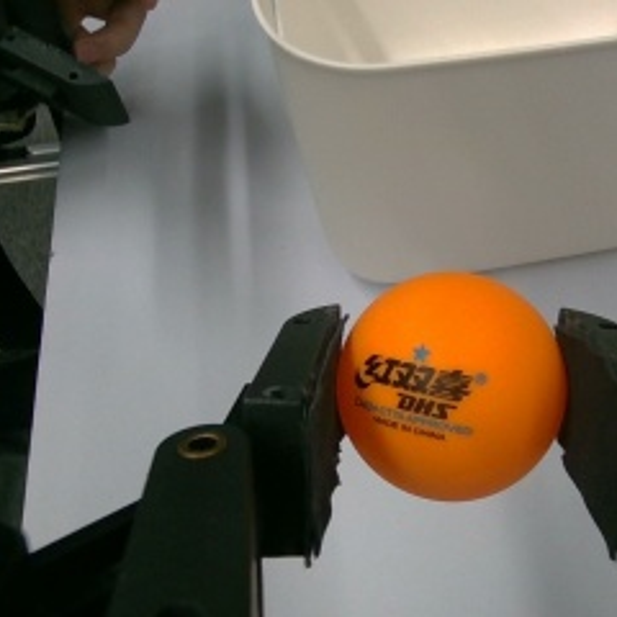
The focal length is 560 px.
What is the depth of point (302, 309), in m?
0.29
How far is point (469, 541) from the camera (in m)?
0.24
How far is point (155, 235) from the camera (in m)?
0.31
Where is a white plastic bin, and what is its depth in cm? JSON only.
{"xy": [528, 129], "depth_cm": 19.1}
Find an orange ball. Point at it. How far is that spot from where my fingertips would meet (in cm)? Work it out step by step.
Where the fingertips would meet: at (436, 340), depth ≈ 11.2 cm
Orange ball: at (451, 376), depth ≈ 7.0 cm
Forward = object depth − fingertip depth = 7.0 − 11.2 = -4.2 cm
Right of the fingertips ≈ -0.1 cm
Down from the fingertips ≈ 0.2 cm
Total distance = √(forward² + right² + down²) = √((-4.2)² + (-0.1)² + 0.2²) = 4.2 cm
